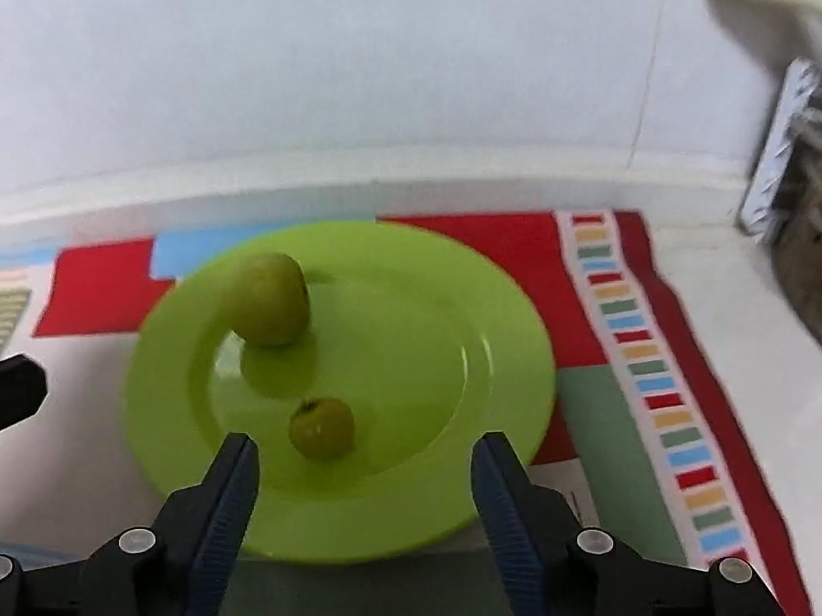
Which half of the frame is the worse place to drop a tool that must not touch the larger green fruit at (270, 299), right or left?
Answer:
left
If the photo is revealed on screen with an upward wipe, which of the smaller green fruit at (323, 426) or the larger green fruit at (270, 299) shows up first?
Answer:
the smaller green fruit
